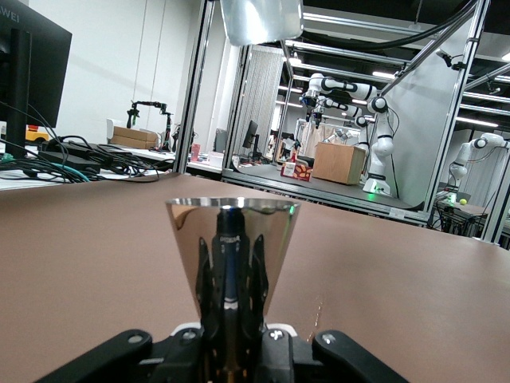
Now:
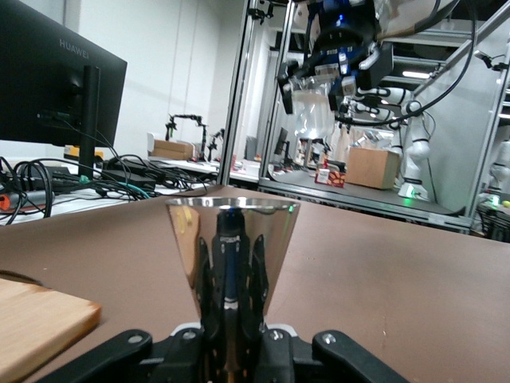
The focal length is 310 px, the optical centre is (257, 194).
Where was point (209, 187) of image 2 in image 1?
[162, 174]
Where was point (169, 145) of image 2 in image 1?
[130, 133]
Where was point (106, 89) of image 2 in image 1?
[44, 61]
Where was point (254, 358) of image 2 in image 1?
on the gripper
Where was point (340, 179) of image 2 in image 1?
[306, 173]
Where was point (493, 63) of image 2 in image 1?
[453, 62]
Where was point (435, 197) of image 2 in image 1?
[397, 192]
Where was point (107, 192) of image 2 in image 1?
[38, 173]
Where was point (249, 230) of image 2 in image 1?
moved
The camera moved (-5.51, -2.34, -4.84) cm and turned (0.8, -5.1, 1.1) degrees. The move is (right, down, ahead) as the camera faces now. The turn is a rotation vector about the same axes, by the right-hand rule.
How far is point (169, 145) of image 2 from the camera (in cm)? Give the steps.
In image 1: (130, 133)
Lens distortion: small
Corrected for the turn = (130, 133) rotated by (-0.8, 5.1, -1.1) degrees = (160, 141)
Parallax in x = 160 - 169 = -9 px, too small to triangulate
Estimated depth ≈ 249.8 cm
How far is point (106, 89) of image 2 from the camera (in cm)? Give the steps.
In image 1: (44, 61)
Lens distortion: small
Corrected for the turn = (44, 61) rotated by (-0.8, 5.1, -1.1) degrees = (81, 77)
Parallax in x = 81 - 106 = -25 px
Pixels from centre = 81 - 257 = -176 px
Depth = (focal length * move right - pixels from centre * move ahead) / parallax = (310 * (-5.51) - (-176) * (-4.84)) / (-25) = (-1708.1 - 851.84) / (-25) = -2559.94 / (-25) = 102.4 cm
